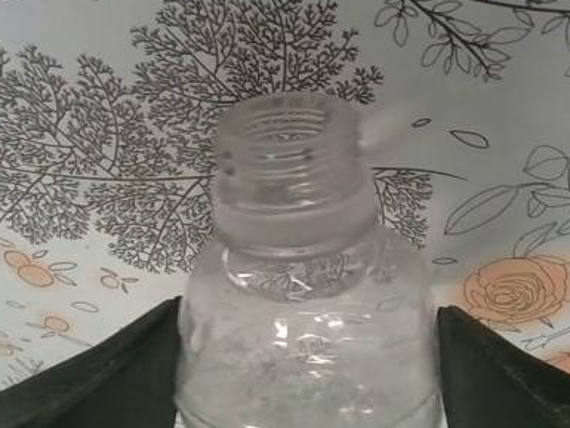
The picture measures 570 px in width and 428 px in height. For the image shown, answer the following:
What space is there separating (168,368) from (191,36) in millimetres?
71

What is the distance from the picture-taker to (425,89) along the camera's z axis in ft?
0.388

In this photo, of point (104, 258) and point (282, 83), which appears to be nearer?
point (282, 83)

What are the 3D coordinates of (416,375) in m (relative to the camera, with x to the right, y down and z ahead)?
(0.033, 0.040, 0.142)

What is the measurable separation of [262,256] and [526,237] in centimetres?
6.4

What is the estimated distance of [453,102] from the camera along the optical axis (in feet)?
0.391

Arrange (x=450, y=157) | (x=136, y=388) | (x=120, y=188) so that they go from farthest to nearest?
(x=120, y=188) > (x=450, y=157) > (x=136, y=388)

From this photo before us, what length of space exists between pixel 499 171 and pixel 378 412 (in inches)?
2.54

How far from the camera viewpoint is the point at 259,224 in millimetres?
130

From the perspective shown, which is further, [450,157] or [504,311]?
[504,311]

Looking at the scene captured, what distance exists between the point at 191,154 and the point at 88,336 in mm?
94

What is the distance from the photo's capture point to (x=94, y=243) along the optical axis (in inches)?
6.60

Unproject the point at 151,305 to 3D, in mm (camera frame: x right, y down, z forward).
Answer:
(-41, 29, 182)

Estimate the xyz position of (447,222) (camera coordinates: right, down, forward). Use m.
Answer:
(0.040, 0.002, 0.140)

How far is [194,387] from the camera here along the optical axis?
0.144 m

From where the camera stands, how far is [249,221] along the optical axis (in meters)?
0.131

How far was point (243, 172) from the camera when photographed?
12.9 cm

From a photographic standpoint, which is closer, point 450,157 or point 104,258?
point 450,157

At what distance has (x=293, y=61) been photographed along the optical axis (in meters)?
0.120

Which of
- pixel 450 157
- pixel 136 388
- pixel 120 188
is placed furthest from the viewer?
pixel 120 188

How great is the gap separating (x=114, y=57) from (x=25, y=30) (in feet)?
0.063

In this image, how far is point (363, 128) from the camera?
0.417 ft

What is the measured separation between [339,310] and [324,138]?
0.041 meters
